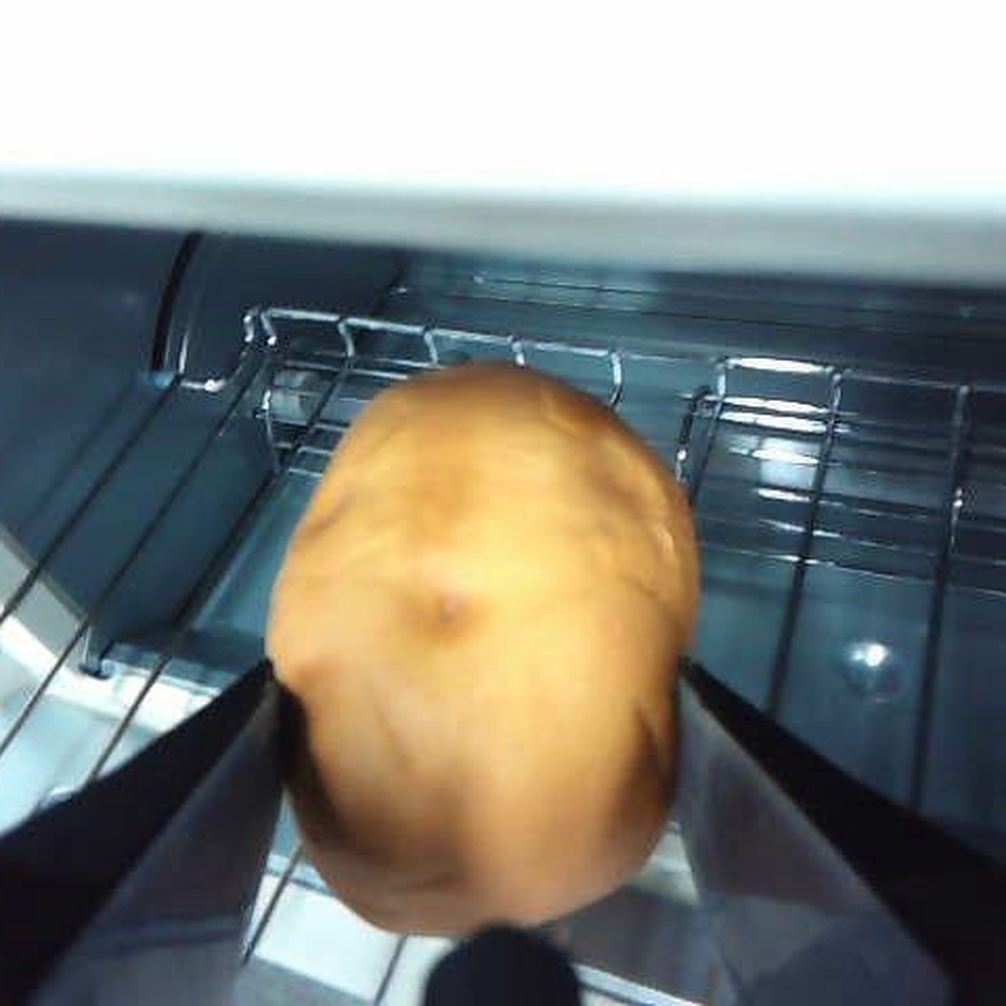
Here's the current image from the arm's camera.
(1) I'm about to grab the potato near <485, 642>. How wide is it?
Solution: 53 millimeters
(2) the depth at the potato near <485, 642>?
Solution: 107 millimeters
